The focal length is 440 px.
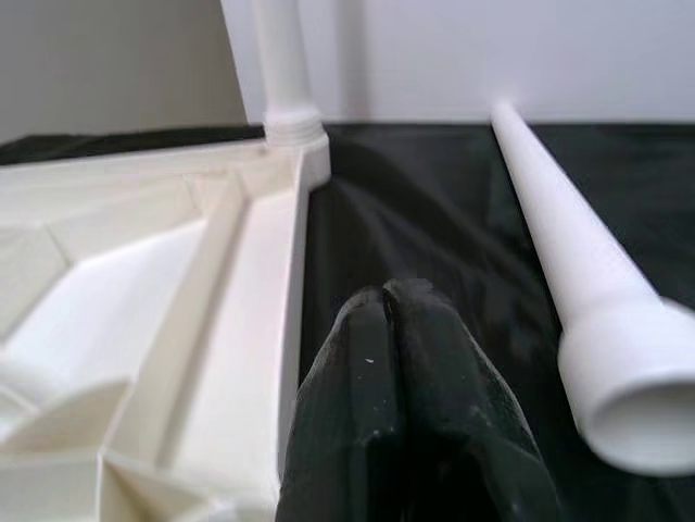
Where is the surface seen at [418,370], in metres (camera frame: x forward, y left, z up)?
(0.063, -0.010, -0.017)

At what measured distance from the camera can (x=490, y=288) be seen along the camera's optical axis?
243mm

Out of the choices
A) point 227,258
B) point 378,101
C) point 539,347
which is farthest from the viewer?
point 378,101

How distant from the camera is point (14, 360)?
0.239 meters

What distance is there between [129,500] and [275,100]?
0.307 m

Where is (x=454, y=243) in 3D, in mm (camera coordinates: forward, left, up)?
(286, -70, 8)

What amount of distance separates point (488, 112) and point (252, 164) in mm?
293

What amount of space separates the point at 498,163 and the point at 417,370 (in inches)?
14.93

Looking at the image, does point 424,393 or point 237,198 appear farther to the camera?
point 237,198

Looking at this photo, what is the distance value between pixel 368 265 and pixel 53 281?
22.4cm

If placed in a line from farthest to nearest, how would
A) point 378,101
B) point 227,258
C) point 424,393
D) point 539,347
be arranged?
point 378,101
point 227,258
point 539,347
point 424,393

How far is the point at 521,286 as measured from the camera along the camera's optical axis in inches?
9.53

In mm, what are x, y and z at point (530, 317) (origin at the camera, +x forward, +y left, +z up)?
(220, -93, -31)

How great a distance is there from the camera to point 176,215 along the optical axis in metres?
0.331

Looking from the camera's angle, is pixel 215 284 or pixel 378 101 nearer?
pixel 215 284

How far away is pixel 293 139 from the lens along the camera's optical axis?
365 mm

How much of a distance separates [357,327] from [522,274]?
0.205m

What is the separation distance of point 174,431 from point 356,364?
0.464 ft

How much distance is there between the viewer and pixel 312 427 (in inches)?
2.40

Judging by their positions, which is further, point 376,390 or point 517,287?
point 517,287

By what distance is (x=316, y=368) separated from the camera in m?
0.071

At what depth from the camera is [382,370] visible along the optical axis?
0.064 meters

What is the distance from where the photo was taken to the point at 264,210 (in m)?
0.350
